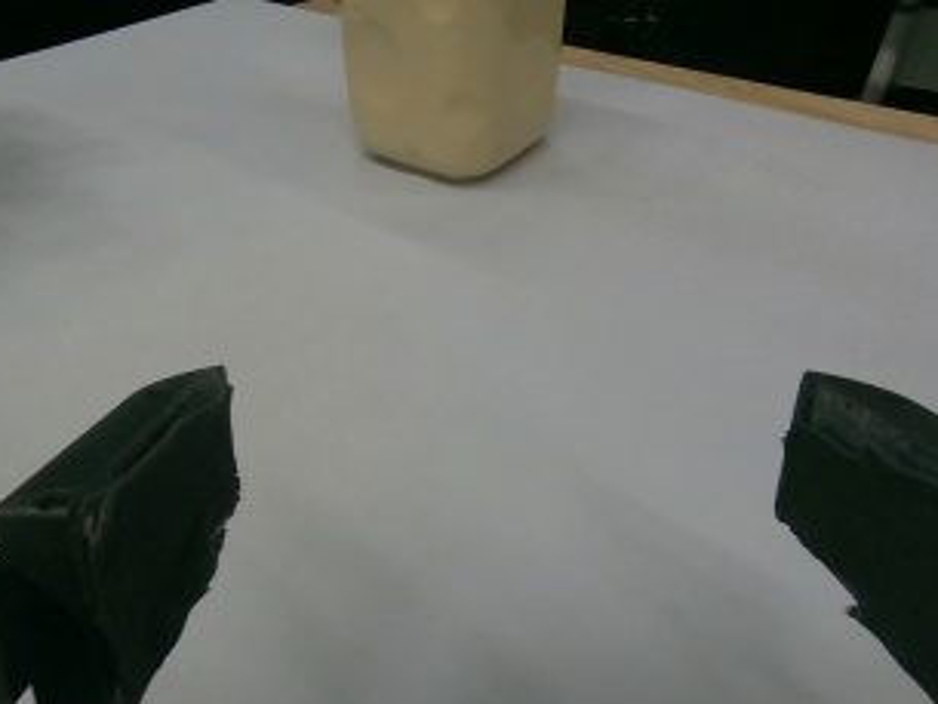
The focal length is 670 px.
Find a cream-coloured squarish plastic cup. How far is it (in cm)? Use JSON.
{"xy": [450, 59], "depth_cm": 27.2}
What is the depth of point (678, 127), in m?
0.360
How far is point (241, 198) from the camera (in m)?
0.313
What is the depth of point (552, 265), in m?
0.263
